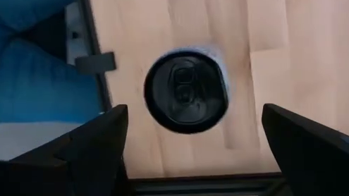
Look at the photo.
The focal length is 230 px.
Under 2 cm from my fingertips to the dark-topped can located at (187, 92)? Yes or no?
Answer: No
